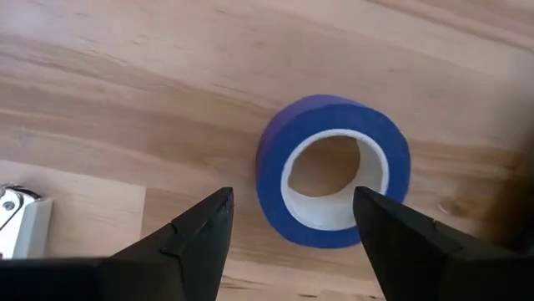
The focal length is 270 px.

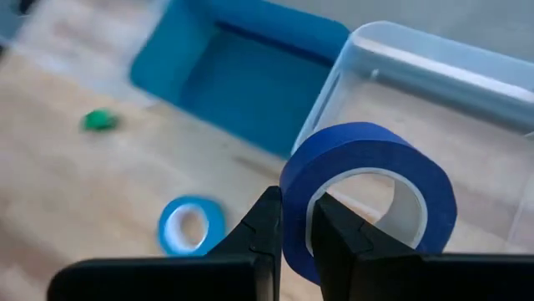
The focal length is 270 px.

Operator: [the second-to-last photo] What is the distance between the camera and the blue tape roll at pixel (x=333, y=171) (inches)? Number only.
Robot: 5.0
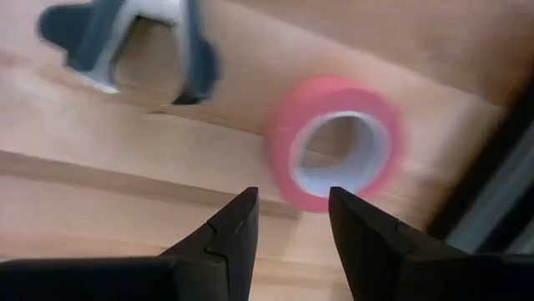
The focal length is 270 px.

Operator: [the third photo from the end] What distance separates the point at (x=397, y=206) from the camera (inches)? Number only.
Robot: 3.4
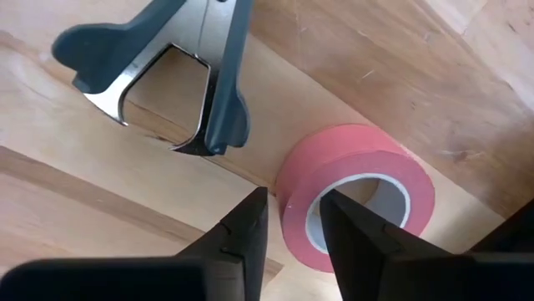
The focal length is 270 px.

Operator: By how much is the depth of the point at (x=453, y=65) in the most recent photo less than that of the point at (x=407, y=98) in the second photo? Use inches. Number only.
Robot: 6.4
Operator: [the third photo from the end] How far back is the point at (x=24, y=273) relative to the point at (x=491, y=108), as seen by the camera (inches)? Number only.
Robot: 2.5
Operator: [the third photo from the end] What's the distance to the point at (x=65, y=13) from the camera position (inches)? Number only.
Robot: 15.2
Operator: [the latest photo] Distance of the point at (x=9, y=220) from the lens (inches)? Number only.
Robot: 4.6
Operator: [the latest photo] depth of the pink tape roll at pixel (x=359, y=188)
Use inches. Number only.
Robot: 4.7
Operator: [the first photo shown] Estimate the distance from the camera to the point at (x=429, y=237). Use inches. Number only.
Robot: 2.6
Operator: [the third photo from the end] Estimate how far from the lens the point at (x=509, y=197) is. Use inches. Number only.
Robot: 9.0
